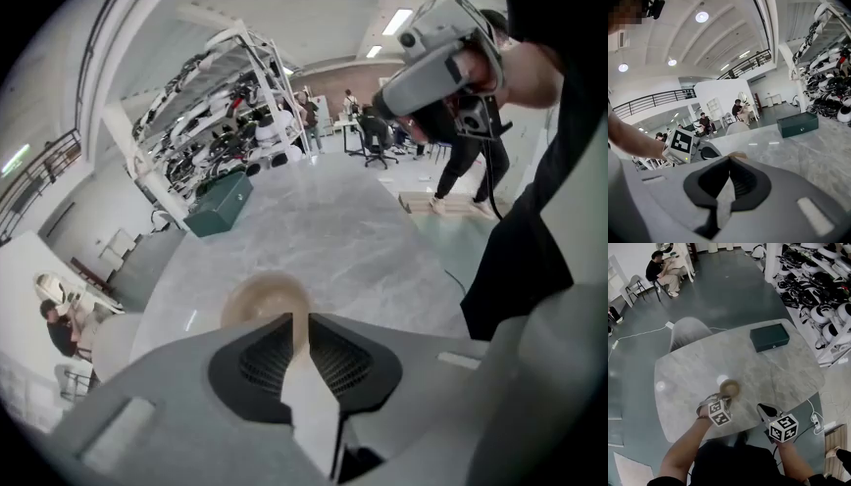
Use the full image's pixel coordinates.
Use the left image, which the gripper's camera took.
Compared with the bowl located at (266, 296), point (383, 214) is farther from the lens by 3.1 inches.
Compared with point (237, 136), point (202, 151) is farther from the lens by 7.5 inches.
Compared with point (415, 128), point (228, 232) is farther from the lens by 12.0 inches.
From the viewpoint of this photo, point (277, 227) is 13.9 inches away.
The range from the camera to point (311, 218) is 13.3 inches.
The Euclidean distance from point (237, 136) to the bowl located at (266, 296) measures 58.8 inches.
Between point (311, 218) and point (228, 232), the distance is 10.0 inches.
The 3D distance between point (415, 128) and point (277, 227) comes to 12.4 inches.
